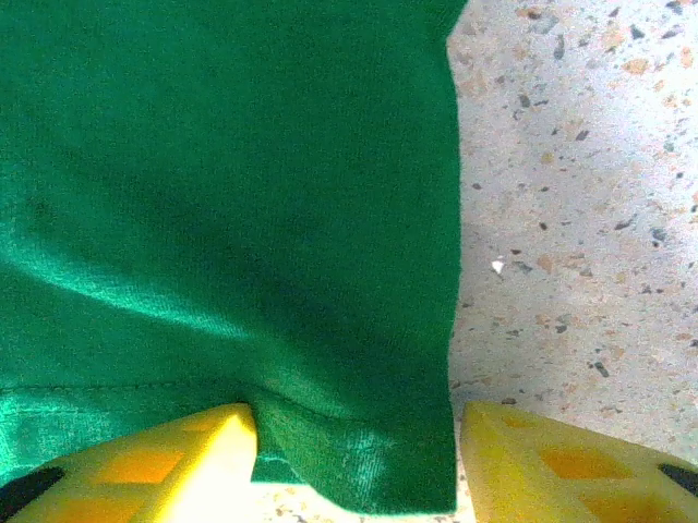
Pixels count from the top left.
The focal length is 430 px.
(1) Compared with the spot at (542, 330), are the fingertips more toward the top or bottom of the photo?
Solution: bottom
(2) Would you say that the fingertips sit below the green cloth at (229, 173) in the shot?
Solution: yes
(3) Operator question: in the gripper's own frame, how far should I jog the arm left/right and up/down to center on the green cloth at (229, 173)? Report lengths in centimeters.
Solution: left 2.4 cm, up 5.3 cm
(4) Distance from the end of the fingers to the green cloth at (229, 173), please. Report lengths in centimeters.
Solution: 5.9 cm
